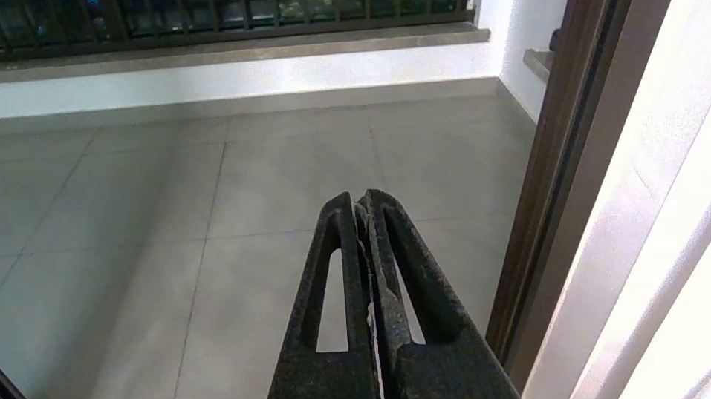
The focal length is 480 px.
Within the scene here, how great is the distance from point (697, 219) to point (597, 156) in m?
0.085

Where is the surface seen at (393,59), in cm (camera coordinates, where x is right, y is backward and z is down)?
(15.6, -211.2, -60.8)

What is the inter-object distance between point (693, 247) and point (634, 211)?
0.047m

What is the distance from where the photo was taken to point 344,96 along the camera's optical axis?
215.0cm

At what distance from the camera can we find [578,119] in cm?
43.4

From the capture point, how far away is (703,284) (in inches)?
14.67

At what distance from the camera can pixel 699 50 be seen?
32.8cm

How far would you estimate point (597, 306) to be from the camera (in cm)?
44.6

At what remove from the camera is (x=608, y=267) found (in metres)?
0.427

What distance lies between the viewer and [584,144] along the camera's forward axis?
422mm

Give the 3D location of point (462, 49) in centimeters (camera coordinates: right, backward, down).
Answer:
(45.4, -211.5, -64.8)

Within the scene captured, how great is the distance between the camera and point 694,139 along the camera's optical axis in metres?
0.340

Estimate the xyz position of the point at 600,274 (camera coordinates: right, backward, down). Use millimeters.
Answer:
(220, -439, 69)

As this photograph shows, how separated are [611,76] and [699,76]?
6.1 centimetres

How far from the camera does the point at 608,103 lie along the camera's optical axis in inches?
15.39
